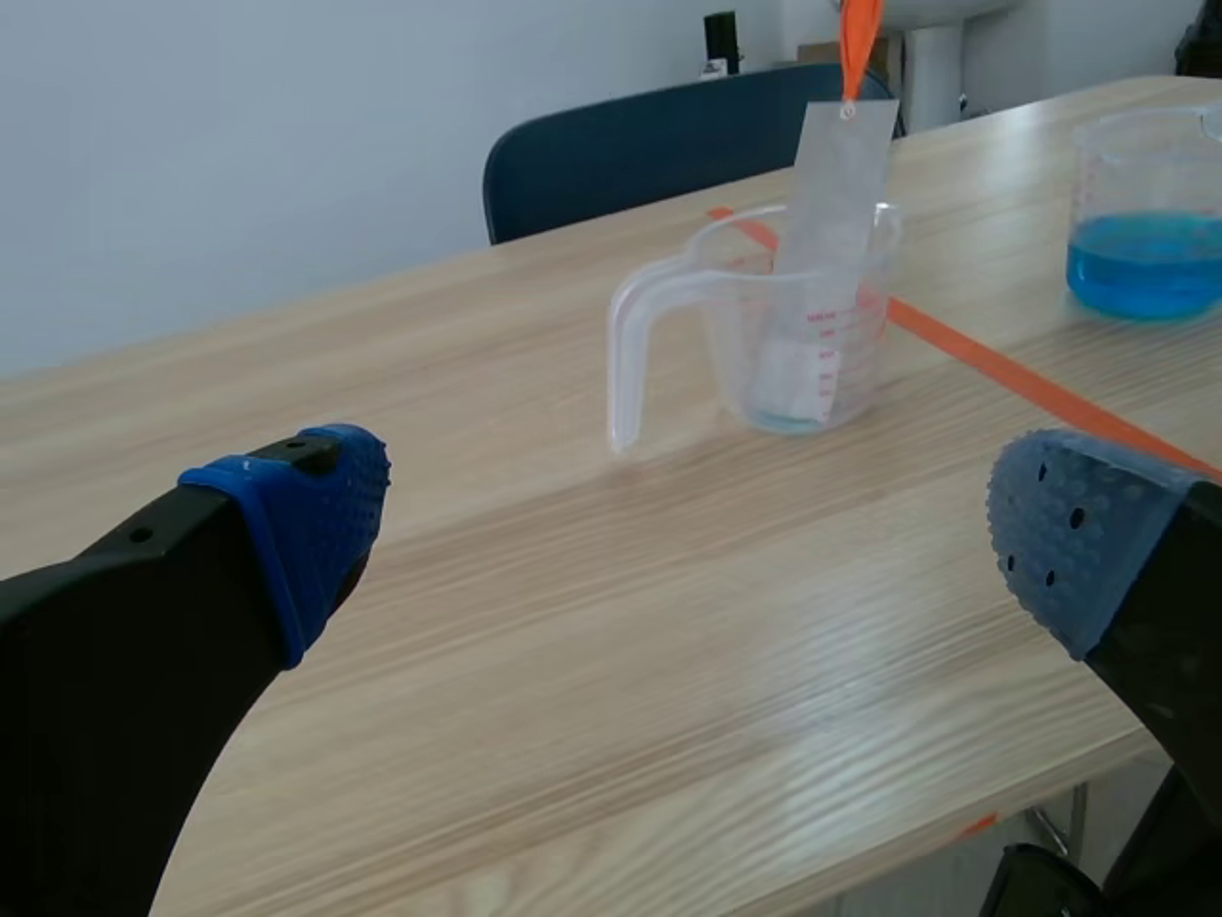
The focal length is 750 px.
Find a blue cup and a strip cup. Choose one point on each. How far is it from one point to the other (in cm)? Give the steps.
Blue cup: at (1150, 237), depth: about 36.8 cm
Strip cup: at (793, 316), depth: about 30.5 cm
Gap in the image plane: about 19.9 cm
Depth gap = 36.8 - 30.5 = 6.3 cm
Distance = sqrt(gap in the image plane^2 + depth gap^2) = sqrt(19.9^2 + 6.3^2) = 20.9 cm
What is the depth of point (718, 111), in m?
0.779
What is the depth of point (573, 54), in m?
1.521
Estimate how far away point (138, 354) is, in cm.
60.0
